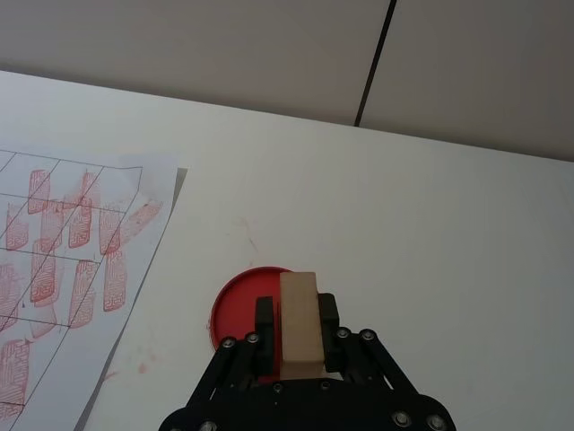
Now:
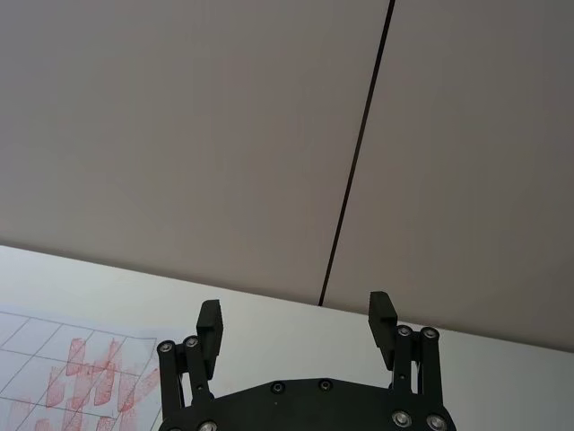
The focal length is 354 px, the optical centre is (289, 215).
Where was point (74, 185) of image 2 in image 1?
out of view
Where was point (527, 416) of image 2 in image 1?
out of view
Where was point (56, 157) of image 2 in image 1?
out of view
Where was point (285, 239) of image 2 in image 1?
[311, 25]
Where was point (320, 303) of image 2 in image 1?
[357, 124]
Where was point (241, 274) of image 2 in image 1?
[251, 86]
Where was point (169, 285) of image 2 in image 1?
[156, 104]
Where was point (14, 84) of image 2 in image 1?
out of view
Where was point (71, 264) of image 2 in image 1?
[20, 80]
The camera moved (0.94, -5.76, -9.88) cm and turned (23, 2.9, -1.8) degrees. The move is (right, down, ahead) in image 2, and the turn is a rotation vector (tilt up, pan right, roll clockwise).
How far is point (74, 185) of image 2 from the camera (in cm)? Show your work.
Match in image 1: out of view, so can't triangulate
Depth ≈ 41.1 cm
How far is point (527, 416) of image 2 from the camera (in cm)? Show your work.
Match in image 1: out of view, so can't triangulate
Depth ≈ 35.6 cm
